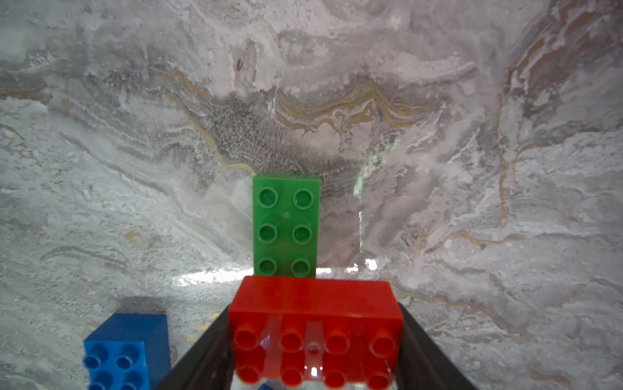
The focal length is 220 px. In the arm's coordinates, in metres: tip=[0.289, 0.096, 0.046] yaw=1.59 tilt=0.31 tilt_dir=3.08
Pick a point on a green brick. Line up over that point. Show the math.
Green brick: at (287, 223)
Spot straight below the gripper: (313, 315)
Gap right in the image ≈ -0.012 m
Gap up in the image ≈ 0.035 m
Image right, in the arm's axes = (cos(yaw), sin(yaw)) = (cos(1.59), sin(1.59)) = (-0.019, 1.000)
Image up, in the arm's axes = (-sin(yaw), cos(yaw)) = (-1.000, -0.019)
Move = gap right × image right + gap up × image up = -0.012 × (-0.019, 1.000) + 0.035 × (-1.000, -0.019) = (-0.035, -0.013) m
New position = tip + move = (0.289, 0.096) + (-0.035, -0.013) = (0.254, 0.083) m
Distance to move = √((-0.035)² + (-0.013)²) = 0.037 m
Lined up before moving (within 0.02 m)? 0.037 ≥ 0.02, so no
